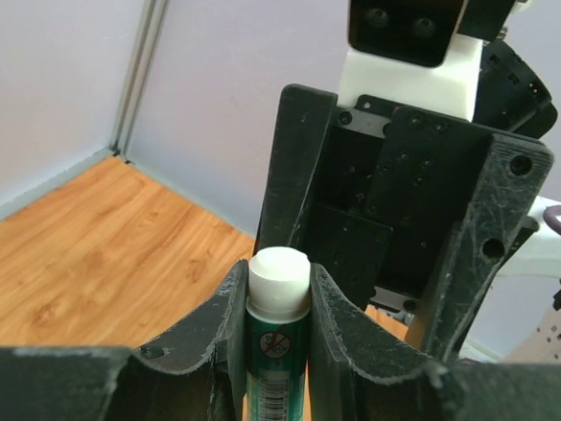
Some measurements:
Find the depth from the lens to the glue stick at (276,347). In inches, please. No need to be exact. 5
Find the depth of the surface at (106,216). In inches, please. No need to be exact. 28
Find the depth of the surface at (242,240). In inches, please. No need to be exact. 32
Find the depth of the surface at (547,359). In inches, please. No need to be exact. 18
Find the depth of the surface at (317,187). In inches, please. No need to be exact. 7
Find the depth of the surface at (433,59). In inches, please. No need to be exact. 7
